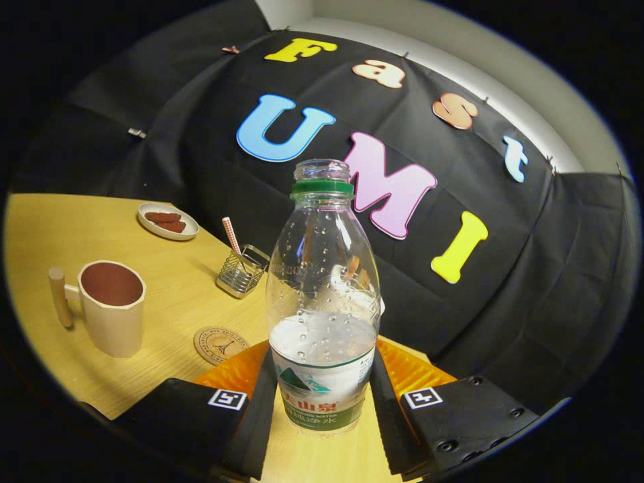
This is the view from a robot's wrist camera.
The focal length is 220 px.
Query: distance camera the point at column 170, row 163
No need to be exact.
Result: 74 cm
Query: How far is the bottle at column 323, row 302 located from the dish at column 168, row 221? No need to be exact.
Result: 66 cm
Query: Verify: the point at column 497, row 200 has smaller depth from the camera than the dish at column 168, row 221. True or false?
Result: False
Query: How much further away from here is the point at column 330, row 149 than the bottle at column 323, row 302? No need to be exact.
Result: 58 cm
